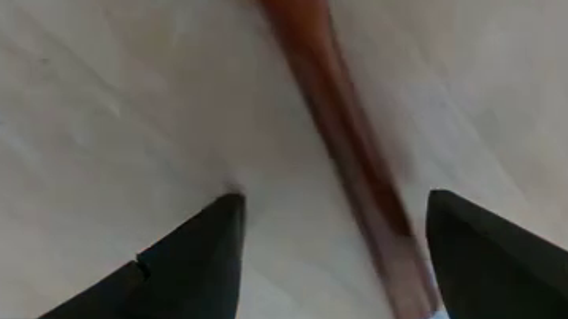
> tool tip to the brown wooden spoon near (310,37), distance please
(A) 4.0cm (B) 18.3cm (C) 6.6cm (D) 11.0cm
A
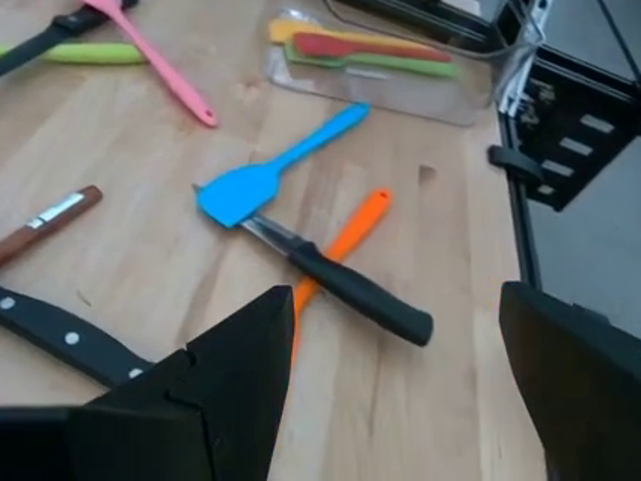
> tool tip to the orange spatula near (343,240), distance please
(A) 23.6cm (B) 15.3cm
A
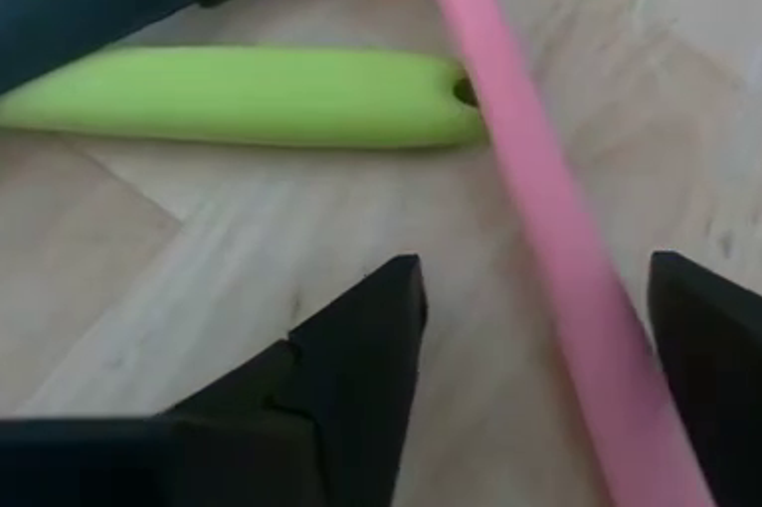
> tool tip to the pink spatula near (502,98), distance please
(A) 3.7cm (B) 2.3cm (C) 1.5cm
A
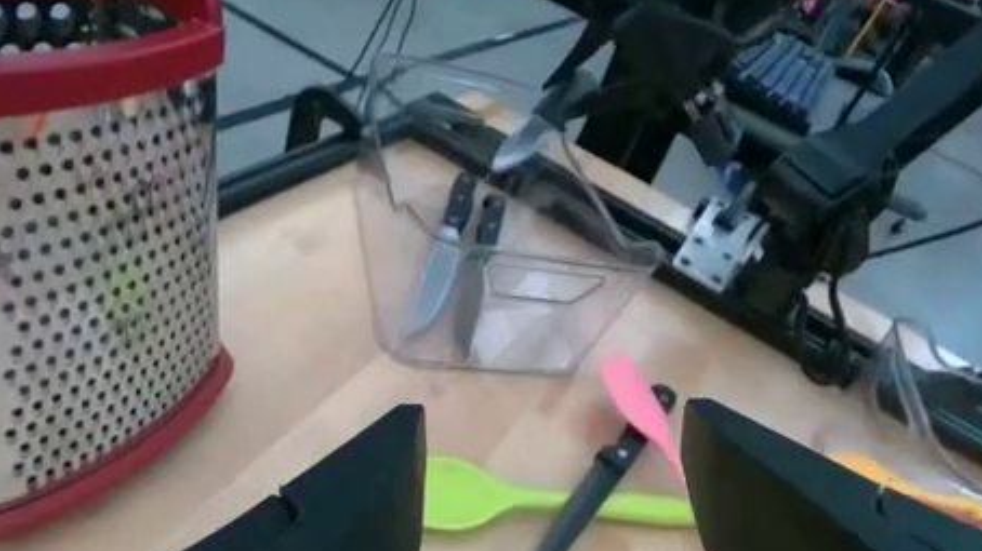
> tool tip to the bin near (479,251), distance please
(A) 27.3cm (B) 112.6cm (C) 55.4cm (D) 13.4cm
A
